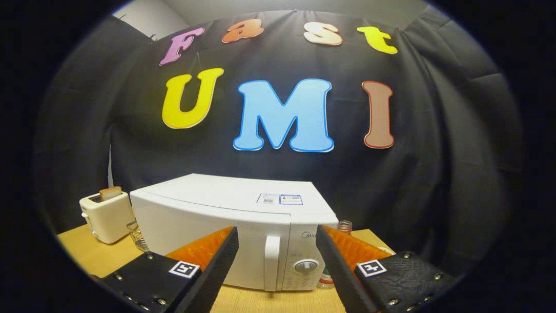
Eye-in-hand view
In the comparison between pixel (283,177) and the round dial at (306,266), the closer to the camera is the round dial at (306,266).
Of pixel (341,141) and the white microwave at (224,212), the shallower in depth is the white microwave at (224,212).
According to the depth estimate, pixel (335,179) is 539 mm from the camera.
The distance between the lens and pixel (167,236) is 226 mm.
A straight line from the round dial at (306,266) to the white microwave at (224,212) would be 164 mm long.
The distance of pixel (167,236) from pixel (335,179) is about 512 mm.
